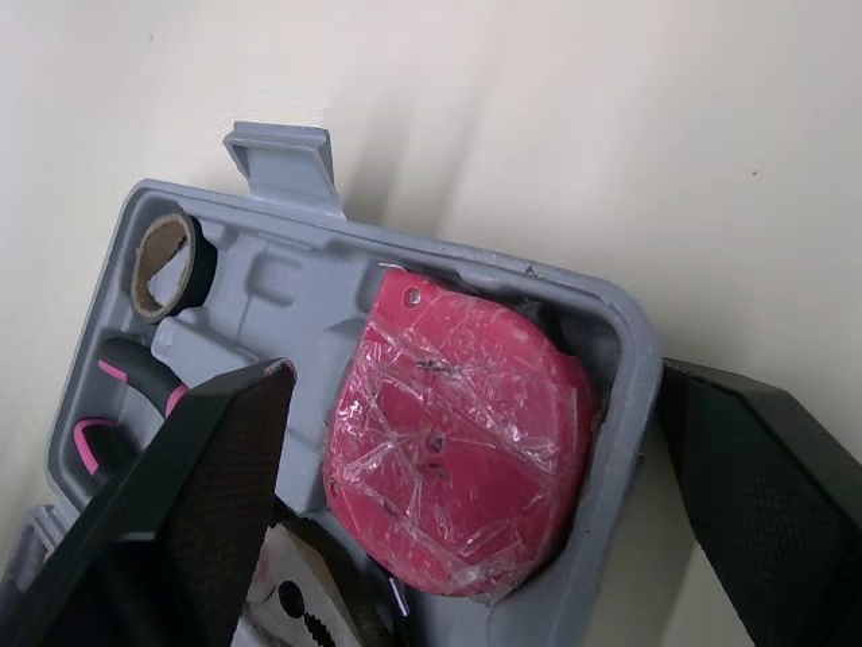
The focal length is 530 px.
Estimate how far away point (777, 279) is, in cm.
8.9
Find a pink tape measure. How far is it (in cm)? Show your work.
Pixel: (458, 444)
Endpoints: (408, 584), (507, 308)
Size in the image = sqrt((507 - 408)^2 + (584 - 308)^2) = 293 px
Real size ≈ 5.5 cm
Depth = focal length * real size / size in the image = 530 * 5.5 / 293 = 9.9 cm
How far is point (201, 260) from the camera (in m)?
0.173
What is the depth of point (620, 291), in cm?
8.4
